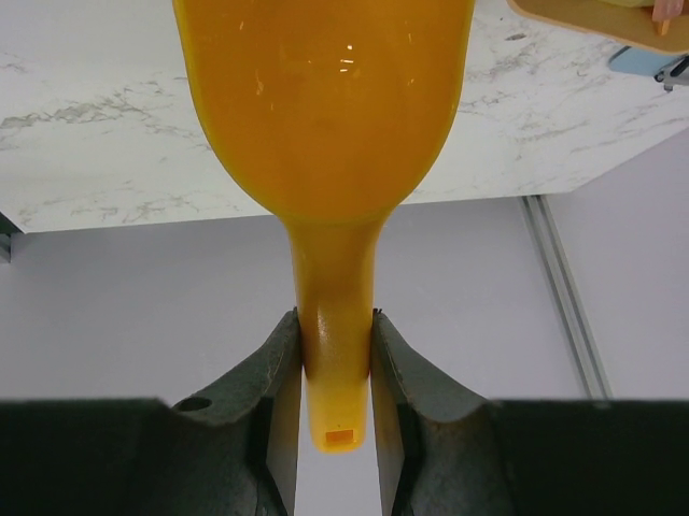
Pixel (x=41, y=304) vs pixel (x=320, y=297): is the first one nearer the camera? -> no
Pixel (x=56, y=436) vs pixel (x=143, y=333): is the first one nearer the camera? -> yes
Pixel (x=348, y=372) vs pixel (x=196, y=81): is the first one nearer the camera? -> no
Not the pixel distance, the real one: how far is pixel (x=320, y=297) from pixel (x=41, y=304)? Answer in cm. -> about 46.5 cm
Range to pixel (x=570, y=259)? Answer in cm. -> about 65.4 cm
